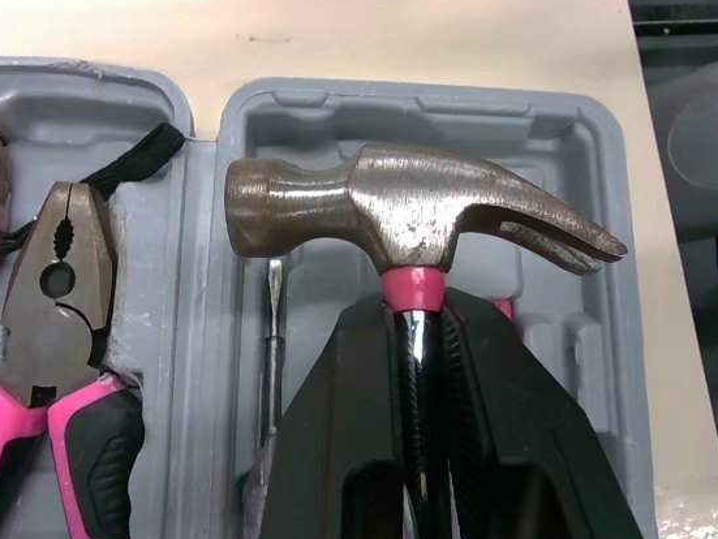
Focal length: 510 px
Camera-to-spot at pixel 14,511 range in centimetres? roughly 13.6 centimetres
Camera-to-spot at pixel 190,452 range in centimetres? roughly 13.4 centimetres
Camera-to-spot at pixel 671,508 range in centimetres? roughly 14.8 centimetres
Camera-to-spot at pixel 162,336 range in centimetres? roughly 13.9 centimetres
Camera-to-spot at pixel 190,501 range in centimetres? roughly 13.1 centimetres
Camera-to-spot at pixel 76,21 range in centimetres? roughly 16.6 centimetres
The spot at pixel 162,336 and the spot at pixel 597,104: distance in centimetres? roughly 14.1 centimetres
In this image, is the spot at pixel 597,104 over 10 centimetres away from the camera? Yes or no? yes
